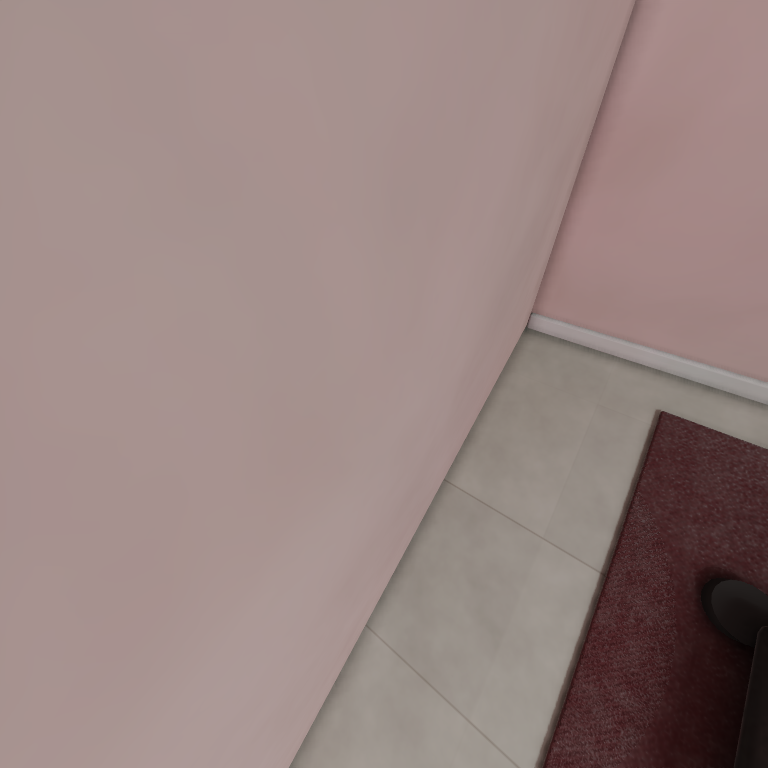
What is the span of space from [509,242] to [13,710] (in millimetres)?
524

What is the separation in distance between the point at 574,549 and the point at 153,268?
101.7 cm

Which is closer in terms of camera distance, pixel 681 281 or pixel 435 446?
pixel 435 446

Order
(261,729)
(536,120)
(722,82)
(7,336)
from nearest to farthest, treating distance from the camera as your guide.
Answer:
(7,336)
(536,120)
(261,729)
(722,82)

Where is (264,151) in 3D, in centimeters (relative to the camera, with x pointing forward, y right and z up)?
(9.6, -3.9, 7.6)

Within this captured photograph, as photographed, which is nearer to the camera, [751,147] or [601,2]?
[601,2]

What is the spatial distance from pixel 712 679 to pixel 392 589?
702mm

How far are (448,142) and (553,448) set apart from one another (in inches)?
36.61

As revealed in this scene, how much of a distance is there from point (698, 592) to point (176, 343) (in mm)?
1106

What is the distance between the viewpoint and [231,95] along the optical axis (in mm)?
83

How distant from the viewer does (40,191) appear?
2.46 inches

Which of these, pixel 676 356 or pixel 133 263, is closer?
pixel 133 263

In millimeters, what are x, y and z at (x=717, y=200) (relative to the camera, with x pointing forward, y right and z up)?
(554, 629, 346)

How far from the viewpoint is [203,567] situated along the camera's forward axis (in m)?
0.15

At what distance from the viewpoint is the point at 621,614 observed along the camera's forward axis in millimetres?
692

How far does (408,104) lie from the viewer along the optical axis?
5.53 inches

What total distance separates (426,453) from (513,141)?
43.2cm

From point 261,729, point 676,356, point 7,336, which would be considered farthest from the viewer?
point 676,356

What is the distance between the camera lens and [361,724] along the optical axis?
718 mm

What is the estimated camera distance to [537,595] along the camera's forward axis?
0.75 meters

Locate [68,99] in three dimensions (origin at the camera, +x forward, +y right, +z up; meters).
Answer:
(0.061, -0.065, 0.059)

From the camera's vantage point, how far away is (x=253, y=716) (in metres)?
0.33

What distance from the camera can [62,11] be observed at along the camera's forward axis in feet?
0.18
